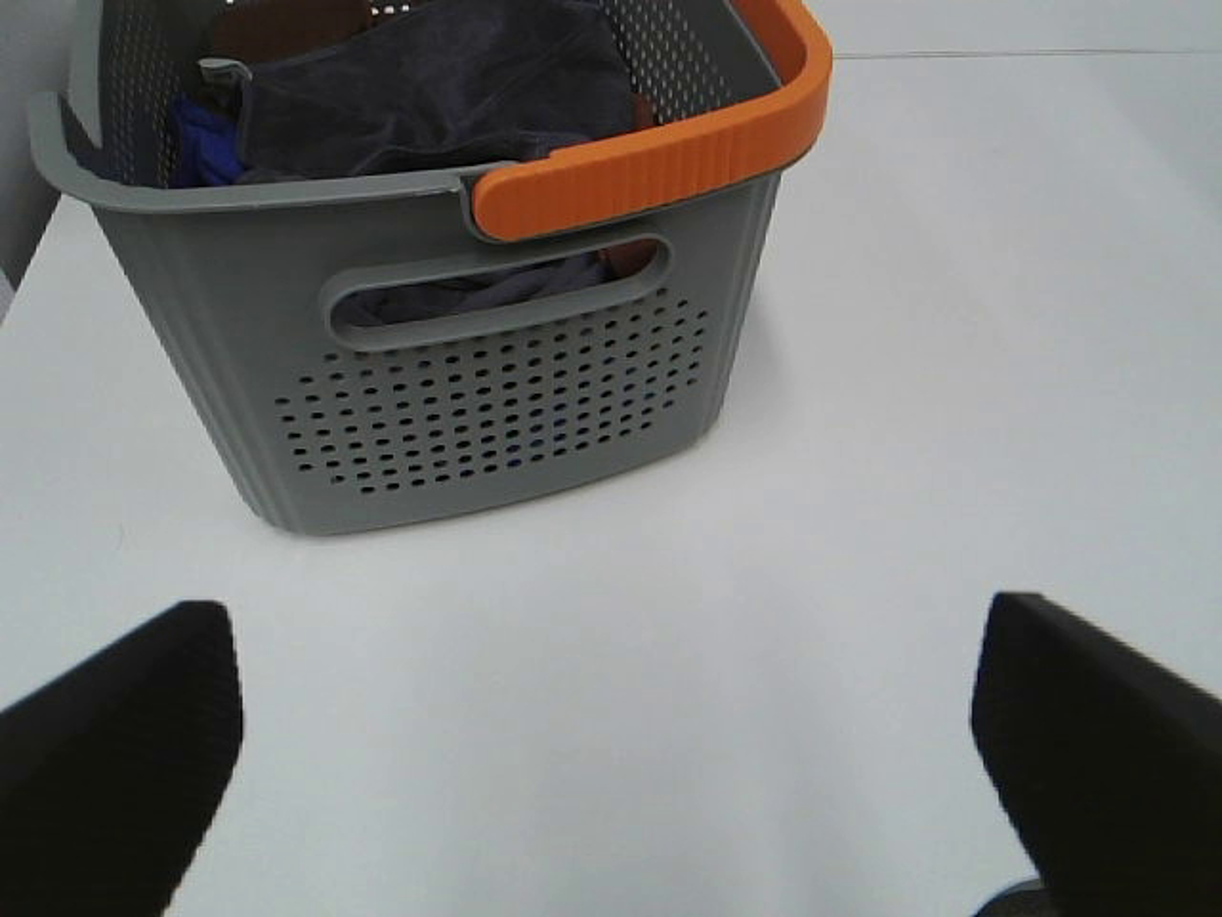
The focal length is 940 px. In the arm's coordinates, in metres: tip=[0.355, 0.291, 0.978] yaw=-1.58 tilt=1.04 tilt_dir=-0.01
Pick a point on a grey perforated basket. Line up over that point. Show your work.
Grey perforated basket: pixel (499, 409)
Where the gripper would land: below the image
Gap right in the image ≈ -0.038 m
Gap up in the image ≈ 0.183 m
Image right, in the arm's axes = (cos(yaw), sin(yaw)) = (cos(-1.58), sin(-1.58)) = (-0.009, -1.000)
Image up, in the arm's axes = (-sin(yaw), cos(yaw)) = (1.000, -0.009)
Move = gap right × image right + gap up × image up = -0.038 × (-0.009, -1.000) + 0.183 × (1.000, -0.009) = (0.183, 0.036) m
Target = tip + move = (0.355, 0.291) + (0.183, 0.036) = (0.538, 0.327) m
Length of the move = √(0.183² + 0.036²) = 0.187 m
Already lined up (within 0.02 m)? 0.187 ≥ 0.02, so no
